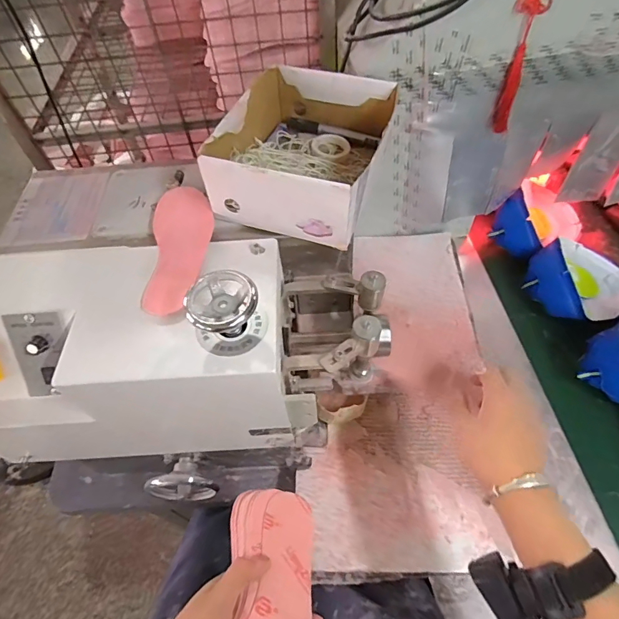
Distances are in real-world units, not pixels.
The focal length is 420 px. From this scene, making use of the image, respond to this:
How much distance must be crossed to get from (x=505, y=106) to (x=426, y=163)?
137 millimetres

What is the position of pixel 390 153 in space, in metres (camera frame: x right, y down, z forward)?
(0.132, -0.253, 0.678)

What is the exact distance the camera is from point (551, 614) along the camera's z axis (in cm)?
31.3

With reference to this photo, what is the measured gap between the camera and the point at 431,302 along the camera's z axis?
0.75 meters

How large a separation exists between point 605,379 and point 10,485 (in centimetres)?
157.2

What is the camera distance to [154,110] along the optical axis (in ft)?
2.61

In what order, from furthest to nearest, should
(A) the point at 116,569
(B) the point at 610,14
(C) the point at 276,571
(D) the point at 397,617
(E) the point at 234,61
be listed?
(A) the point at 116,569
(E) the point at 234,61
(B) the point at 610,14
(D) the point at 397,617
(C) the point at 276,571

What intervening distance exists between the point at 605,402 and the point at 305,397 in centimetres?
51.3

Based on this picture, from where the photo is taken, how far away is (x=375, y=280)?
0.49 metres

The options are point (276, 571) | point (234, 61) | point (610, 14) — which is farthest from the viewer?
point (234, 61)

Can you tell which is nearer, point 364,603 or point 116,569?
point 364,603

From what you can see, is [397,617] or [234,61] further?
[234,61]

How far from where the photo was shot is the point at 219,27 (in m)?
0.68

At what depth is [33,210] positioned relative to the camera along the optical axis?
1.861 feet

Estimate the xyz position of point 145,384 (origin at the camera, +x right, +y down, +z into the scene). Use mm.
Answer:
(-242, 110, 615)

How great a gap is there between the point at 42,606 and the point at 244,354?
1.21 metres

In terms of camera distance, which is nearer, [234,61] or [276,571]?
[276,571]

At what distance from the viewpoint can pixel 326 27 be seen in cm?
68.7

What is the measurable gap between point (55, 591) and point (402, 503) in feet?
3.62

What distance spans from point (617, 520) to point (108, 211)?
0.80 meters

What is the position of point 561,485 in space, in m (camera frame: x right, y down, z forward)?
(0.341, 0.238, 0.566)

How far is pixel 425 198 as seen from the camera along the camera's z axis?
76.5cm

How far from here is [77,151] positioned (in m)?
0.80
